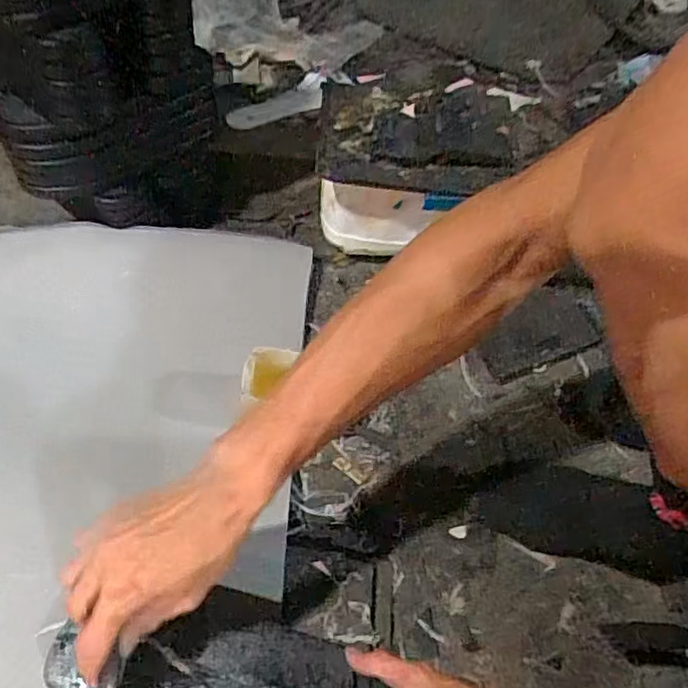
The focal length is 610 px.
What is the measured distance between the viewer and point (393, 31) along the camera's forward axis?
122.3 centimetres

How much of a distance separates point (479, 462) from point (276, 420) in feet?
1.043

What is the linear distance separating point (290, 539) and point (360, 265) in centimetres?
38.5

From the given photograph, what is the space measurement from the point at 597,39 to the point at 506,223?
0.956m

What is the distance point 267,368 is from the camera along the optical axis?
0.614m

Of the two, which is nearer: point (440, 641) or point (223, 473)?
point (223, 473)

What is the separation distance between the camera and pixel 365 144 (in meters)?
0.728

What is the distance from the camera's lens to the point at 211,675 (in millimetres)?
445

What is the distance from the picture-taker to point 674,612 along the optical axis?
22.39 inches

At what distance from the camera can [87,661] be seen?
38.1cm

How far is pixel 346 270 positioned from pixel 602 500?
401 millimetres

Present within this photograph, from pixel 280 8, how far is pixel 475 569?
1.090 meters

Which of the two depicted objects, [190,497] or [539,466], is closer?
[190,497]

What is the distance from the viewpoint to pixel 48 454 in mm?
586

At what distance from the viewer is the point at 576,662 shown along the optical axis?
537mm

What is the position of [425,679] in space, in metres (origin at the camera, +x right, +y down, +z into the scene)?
(0.054, 0.232, 0.412)

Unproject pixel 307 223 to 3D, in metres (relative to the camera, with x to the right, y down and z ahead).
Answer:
(-0.056, -0.162, 0.862)

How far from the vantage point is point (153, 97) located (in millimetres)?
774

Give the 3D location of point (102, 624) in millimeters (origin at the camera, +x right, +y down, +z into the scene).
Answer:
(-159, 184, 373)

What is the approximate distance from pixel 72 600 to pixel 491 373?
1.626ft

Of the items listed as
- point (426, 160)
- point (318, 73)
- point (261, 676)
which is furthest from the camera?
point (318, 73)

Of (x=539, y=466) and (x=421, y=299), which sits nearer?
(x=421, y=299)

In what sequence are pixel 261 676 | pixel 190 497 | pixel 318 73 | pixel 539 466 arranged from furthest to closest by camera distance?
pixel 318 73 > pixel 539 466 > pixel 261 676 > pixel 190 497
